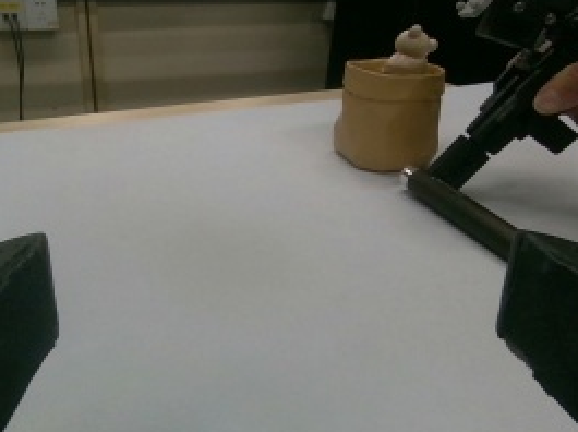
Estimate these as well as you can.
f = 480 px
Swinging the camera to the right, is the wall socket lost from view later or earlier than the middle of the current shot? -> earlier
If the two vertical halves of the frame changed places, would the wall socket be found to the left of the centre line? -> no
